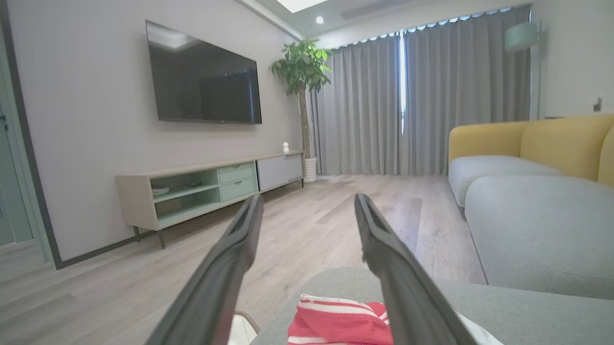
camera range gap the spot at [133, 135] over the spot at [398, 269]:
1.63 m.
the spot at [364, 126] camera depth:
3.76 m.
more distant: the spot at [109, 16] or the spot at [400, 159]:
The spot at [400, 159].
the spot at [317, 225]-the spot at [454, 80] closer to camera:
The spot at [317, 225].
